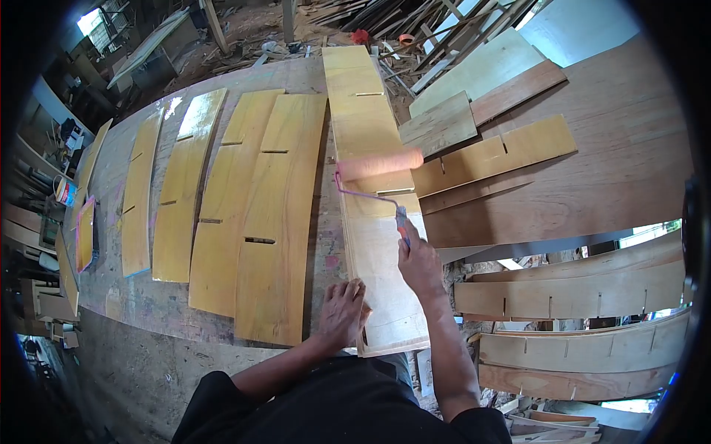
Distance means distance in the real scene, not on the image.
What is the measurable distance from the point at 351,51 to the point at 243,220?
82.2cm

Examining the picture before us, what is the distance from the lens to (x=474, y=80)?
108.2 centimetres

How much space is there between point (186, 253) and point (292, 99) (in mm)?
667

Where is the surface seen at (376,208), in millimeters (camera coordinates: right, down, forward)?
(62, -60, 599)

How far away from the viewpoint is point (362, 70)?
728 mm

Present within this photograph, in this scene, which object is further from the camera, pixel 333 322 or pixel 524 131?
pixel 524 131

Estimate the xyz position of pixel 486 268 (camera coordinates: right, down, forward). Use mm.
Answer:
(938, 259, 1390)

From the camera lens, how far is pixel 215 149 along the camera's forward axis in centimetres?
70.3

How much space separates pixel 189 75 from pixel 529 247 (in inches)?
157.00

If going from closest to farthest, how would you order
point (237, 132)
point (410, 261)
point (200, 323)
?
point (410, 261), point (200, 323), point (237, 132)

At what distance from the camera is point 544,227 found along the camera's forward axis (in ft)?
2.552

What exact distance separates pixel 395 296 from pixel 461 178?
872 mm

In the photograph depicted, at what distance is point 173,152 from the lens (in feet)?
2.258

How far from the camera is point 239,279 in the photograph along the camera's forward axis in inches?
22.55

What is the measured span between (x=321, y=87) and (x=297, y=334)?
892mm

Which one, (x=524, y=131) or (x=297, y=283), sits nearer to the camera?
(x=297, y=283)

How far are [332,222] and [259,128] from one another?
440mm

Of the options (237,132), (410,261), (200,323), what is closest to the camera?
(410,261)

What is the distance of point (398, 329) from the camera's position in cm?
52.0

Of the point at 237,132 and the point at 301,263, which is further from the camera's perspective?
the point at 237,132

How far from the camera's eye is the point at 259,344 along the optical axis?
1.847ft

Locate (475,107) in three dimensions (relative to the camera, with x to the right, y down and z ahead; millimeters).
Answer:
(719, -723, 1041)

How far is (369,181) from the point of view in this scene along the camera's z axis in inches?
24.02
